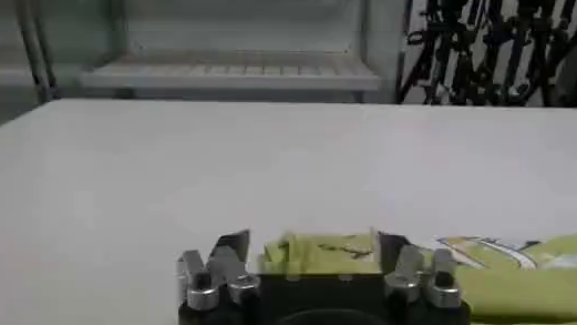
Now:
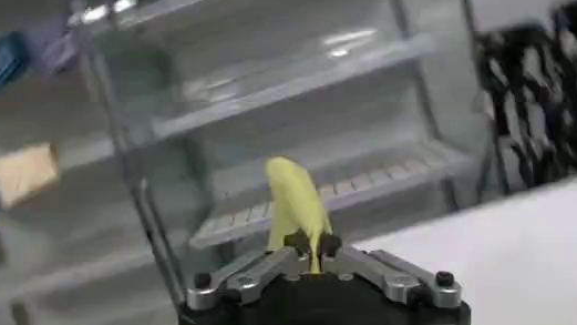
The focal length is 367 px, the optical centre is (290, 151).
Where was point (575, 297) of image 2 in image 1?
[351, 171]
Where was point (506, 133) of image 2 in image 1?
[423, 72]
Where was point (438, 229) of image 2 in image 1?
[292, 108]
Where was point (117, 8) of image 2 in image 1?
out of view
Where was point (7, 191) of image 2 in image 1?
out of view
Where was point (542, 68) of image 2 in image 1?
[472, 14]
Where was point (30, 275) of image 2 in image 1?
out of view
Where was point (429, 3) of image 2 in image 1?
out of view
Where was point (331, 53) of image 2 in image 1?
out of view
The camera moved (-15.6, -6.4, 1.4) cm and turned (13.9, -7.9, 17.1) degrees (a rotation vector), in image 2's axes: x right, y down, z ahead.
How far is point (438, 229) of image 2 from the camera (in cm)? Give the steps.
In image 1: (292, 108)
Lens distortion: small
Without the rotation = (292, 108) rotated by (-13.9, 7.9, -17.1) degrees = (343, 190)
Parallax in x = 343 - 438 = -95 px
Pixels from centre = 343 - 290 = 53 px
Depth = (focal length * move right - pixels from centre * move ahead) / parallax = (367 * (-15.6) - 53 * 1.4) / (-95) = (-5725.2 - 74.2) / (-95) = -5799.4 / (-95) = 61.0 cm
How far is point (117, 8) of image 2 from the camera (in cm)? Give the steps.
In image 1: out of view, so can't triangulate
Depth by eye ≈ 114.6 cm
